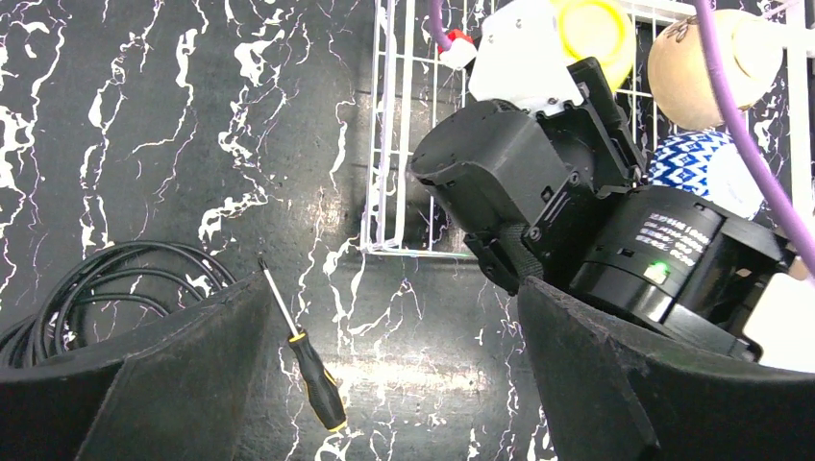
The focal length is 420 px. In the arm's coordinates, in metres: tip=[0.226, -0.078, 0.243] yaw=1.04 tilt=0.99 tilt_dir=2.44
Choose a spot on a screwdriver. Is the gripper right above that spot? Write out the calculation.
Screwdriver: pixel (321, 383)
Going straight down, the gripper lands at: (329, 277)
Offset right in the image ≈ -0.007 m
Offset up in the image ≈ -0.087 m
Image right, in the arm's axes = (cos(yaw), sin(yaw)) = (cos(1.04), sin(1.04)) = (0.506, 0.862)
Image up, in the arm's axes = (-sin(yaw), cos(yaw)) = (-0.862, 0.506)
Move = offset right · image right + offset up · image up = -0.007 · (0.506, 0.862) + (-0.087) · (-0.862, 0.506) = (0.071, -0.050) m
Goal = tip + move = (0.226, -0.078) + (0.071, -0.050) = (0.297, -0.128) m
Length of the move = √(0.071² + (-0.050)²) = 0.087 m
Lined up (within 0.02 m)? 0.087 ≥ 0.02, so no
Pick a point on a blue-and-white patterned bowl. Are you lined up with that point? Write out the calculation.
Blue-and-white patterned bowl: pixel (697, 165)
Going straight down, the gripper lands at: (329, 277)
Offset right in the image ≈ 0.323 m
Offset up in the image ≈ 0.104 m
Image right, in the arm's axes = (cos(yaw), sin(yaw)) = (cos(1.04), sin(1.04)) = (0.506, 0.862)
Image up, in the arm's axes = (-sin(yaw), cos(yaw)) = (-0.862, 0.506)
Move = offset right · image right + offset up · image up = 0.323 · (0.506, 0.862) + 0.104 · (-0.862, 0.506) = (0.074, 0.331) m
Goal = tip + move = (0.226, -0.078) + (0.074, 0.331) = (0.300, 0.253) m
Length of the move = √(0.074² + 0.331²) = 0.339 m
Lined up (within 0.02 m)? 0.339 ≥ 0.02, so no
